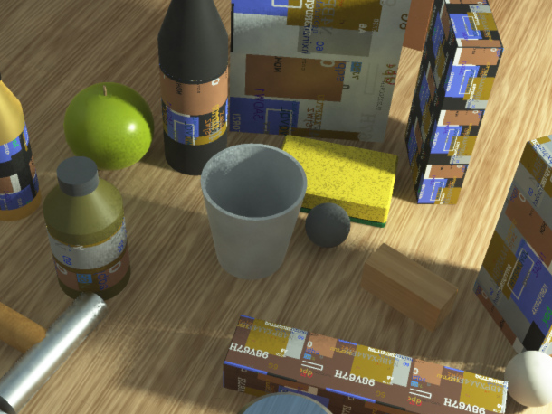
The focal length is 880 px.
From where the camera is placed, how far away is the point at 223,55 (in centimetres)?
74.6

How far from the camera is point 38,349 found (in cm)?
66.2

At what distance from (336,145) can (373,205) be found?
0.080 meters

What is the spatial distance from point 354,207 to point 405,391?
19.8 cm

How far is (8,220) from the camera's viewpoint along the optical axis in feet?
2.557

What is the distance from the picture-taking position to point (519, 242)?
2.188 ft

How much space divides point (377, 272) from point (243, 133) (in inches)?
8.96

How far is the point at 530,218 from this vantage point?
645mm

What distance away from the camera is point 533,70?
0.963 metres

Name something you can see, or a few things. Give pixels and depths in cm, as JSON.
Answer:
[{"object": "bottle", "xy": [87, 230], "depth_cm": 66.2}, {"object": "box", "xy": [452, 90], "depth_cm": 71.8}, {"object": "ball", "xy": [533, 379], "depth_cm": 65.3}]

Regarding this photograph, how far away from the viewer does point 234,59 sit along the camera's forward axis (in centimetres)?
80.6

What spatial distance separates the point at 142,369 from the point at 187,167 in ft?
0.707

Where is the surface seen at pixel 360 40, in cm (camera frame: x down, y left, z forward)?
(-14.8, -7.5, 78.3)

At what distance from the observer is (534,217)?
0.640 m

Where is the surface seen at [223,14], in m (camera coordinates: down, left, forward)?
(-0.221, 0.059, 1.005)
